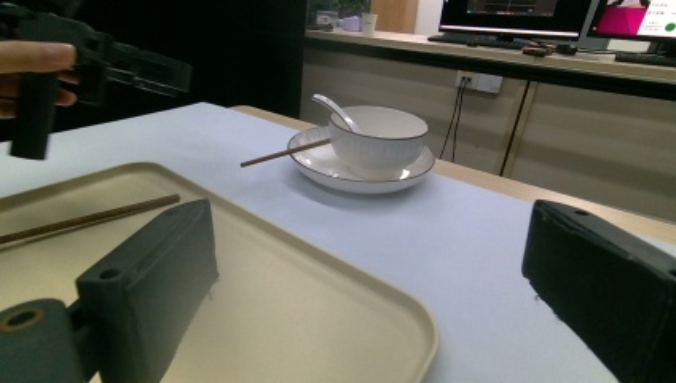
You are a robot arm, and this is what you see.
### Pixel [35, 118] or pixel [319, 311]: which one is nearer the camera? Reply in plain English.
It looks like pixel [319, 311] is nearer.

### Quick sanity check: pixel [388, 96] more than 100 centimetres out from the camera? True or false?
true

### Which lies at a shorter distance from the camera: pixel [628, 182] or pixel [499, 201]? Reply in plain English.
The nearer one is pixel [499, 201].

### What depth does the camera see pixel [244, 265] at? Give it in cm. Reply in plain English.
It's 27.1 centimetres away.

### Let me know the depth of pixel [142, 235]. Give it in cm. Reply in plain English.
Looks like 6.9 centimetres.

